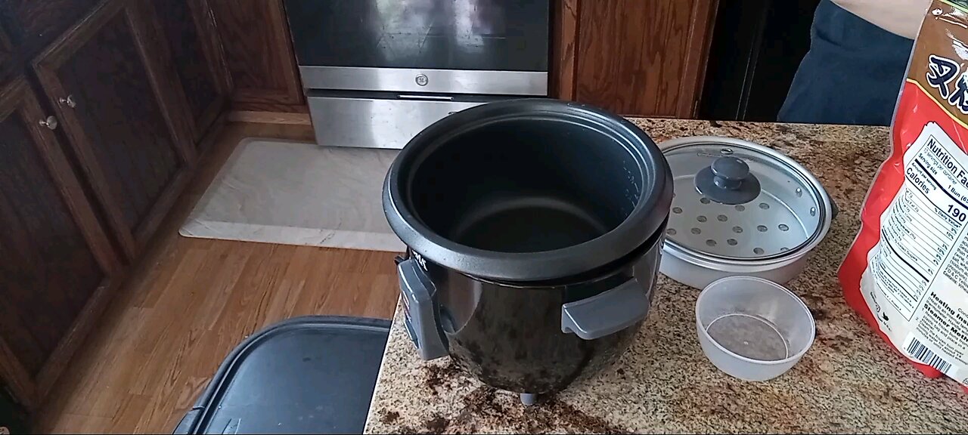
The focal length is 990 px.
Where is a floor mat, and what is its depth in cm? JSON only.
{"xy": [297, 196], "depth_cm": 235.1}
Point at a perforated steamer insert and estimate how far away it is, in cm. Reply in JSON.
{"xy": [742, 204], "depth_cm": 98.4}
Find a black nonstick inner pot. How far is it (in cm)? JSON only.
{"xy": [528, 189], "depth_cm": 95.6}
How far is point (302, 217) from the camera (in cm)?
227.4
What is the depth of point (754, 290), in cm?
93.3
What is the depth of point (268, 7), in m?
2.272
